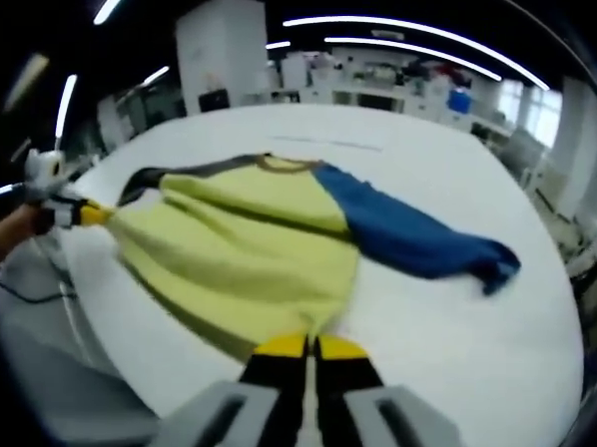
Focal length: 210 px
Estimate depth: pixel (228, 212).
Estimated at 27.8 centimeters.
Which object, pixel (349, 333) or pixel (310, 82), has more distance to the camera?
Pixel (310, 82), I'd say.
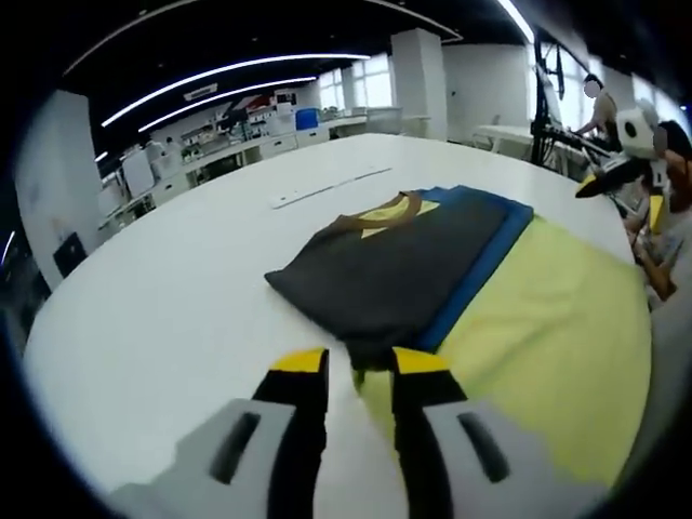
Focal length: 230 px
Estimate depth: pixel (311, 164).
Estimated at 63.8 centimeters.
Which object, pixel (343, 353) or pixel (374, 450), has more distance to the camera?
Pixel (343, 353), I'd say.
